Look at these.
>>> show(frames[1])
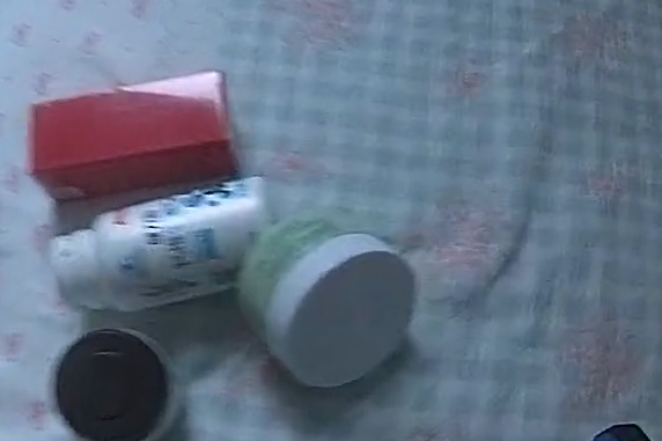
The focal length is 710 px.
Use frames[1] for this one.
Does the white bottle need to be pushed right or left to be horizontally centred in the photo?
right

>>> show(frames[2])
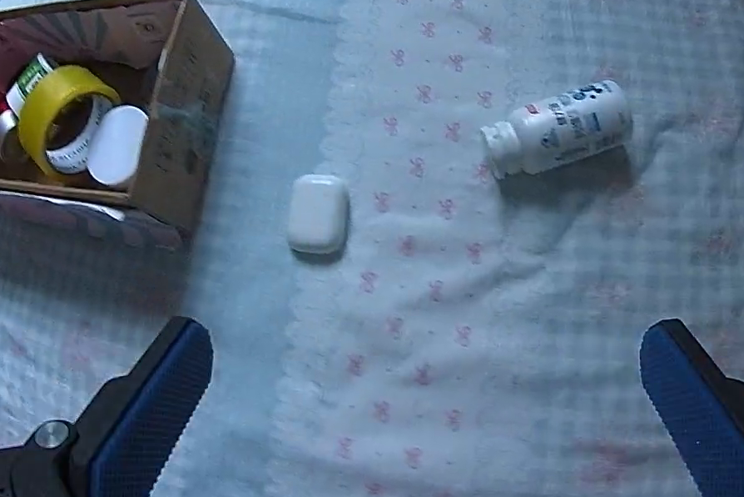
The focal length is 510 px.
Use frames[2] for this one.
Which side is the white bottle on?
right

